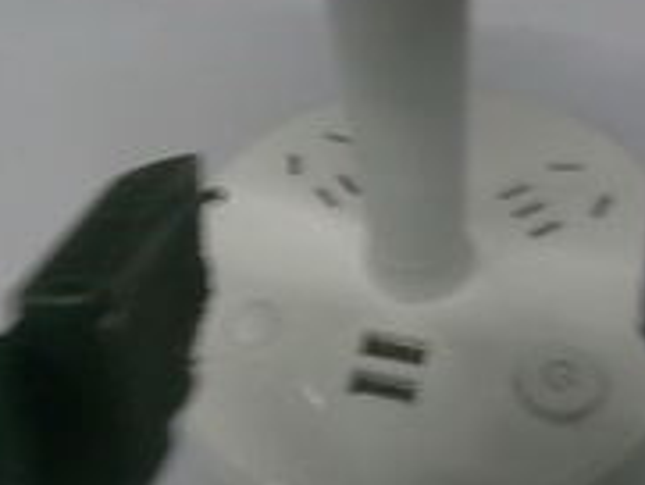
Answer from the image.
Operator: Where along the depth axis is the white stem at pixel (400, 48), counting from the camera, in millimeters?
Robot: approx. 116 millimetres
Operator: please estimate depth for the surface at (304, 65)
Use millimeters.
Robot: approx. 262 millimetres
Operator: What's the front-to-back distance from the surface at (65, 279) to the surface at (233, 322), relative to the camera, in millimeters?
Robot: approx. 94 millimetres
